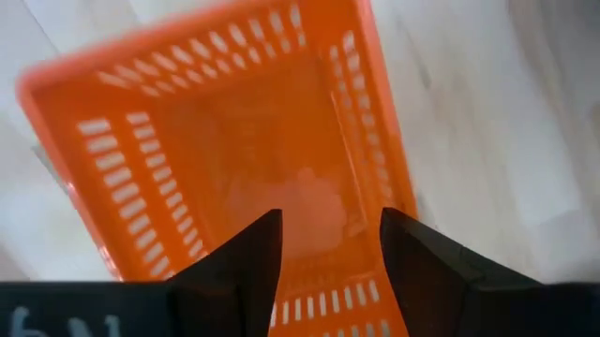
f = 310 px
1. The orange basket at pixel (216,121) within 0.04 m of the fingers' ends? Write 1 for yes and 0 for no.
0
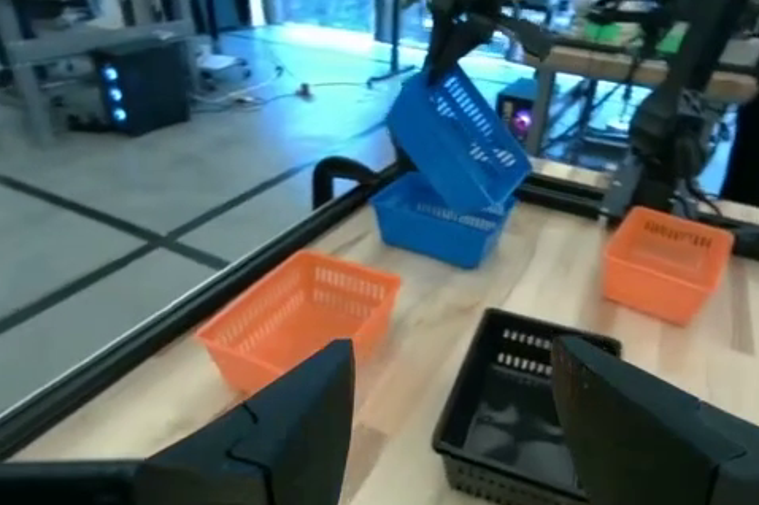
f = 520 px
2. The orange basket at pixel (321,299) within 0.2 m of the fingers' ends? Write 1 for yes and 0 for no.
0
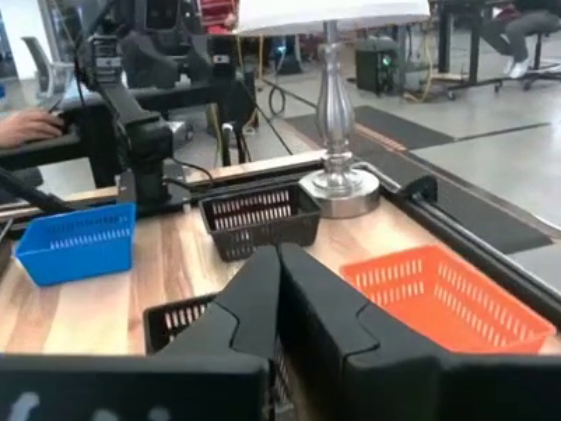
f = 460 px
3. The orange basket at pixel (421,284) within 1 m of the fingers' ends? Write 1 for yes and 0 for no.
1
